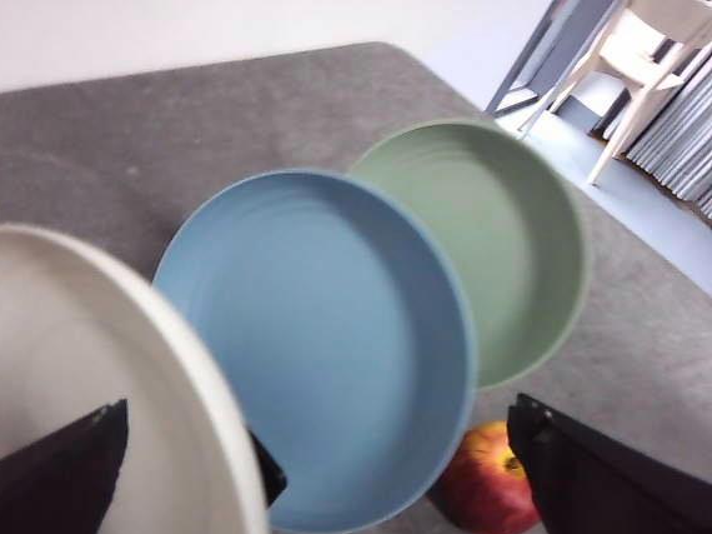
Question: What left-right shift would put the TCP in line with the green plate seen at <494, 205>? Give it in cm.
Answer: 12.6 cm right.

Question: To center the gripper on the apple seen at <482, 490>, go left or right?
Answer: Right.

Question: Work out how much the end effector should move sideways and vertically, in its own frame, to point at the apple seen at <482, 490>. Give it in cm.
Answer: 10.4 cm right, then 17.0 cm down.

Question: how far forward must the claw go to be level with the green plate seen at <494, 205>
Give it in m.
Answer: 0.298 m.

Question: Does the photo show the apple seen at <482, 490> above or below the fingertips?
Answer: Below.

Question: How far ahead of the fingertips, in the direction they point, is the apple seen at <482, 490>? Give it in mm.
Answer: 185 mm.

